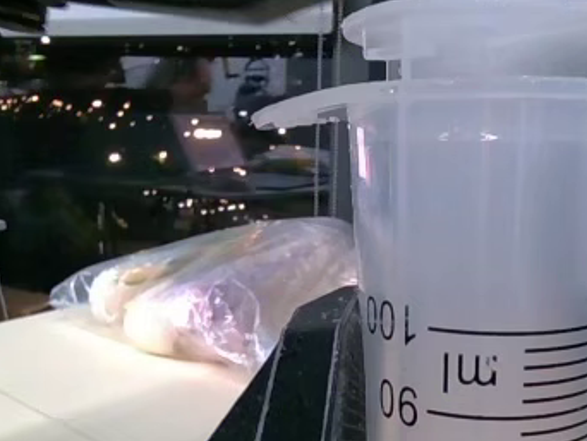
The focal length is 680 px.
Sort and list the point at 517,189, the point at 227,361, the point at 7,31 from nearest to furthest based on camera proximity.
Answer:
the point at 517,189 < the point at 7,31 < the point at 227,361

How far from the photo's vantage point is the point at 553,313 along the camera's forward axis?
7.4 centimetres

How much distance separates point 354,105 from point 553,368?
0.128ft

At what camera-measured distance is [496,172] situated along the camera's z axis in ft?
0.240

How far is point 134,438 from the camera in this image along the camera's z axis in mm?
450

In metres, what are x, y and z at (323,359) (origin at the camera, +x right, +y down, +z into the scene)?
(0.003, 0.016, 0.077)

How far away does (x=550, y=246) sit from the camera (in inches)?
2.88

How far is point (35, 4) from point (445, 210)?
81 mm

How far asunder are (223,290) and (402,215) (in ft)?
1.677

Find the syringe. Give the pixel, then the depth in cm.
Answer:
[486, 385], 7.5 cm

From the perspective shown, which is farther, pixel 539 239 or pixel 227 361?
pixel 227 361

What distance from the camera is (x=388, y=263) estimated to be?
0.267 ft

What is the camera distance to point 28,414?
48.2 centimetres

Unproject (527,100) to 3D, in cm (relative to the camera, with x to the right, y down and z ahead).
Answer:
(2.5, -1.3, 7.2)

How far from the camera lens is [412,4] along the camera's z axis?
7.8 cm

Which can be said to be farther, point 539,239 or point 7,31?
point 7,31

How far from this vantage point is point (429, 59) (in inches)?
3.15

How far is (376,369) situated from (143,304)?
1.713 feet
